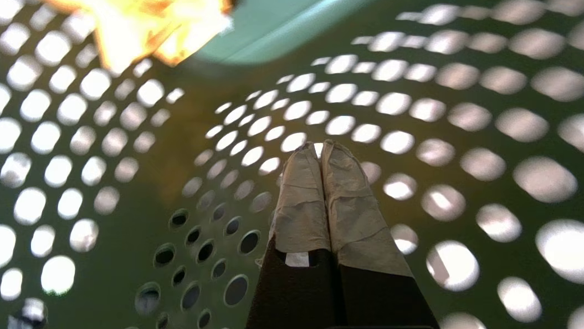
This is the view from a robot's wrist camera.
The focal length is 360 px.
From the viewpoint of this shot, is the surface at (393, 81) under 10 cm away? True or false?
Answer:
False.
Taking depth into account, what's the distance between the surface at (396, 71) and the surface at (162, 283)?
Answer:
Approx. 19.2 cm.
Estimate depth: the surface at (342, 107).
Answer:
Approx. 22.0 cm.
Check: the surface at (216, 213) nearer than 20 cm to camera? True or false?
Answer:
False.
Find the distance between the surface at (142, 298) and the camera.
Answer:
Approx. 21.4 cm.
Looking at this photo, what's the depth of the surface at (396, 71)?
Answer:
Approx. 21.2 cm.
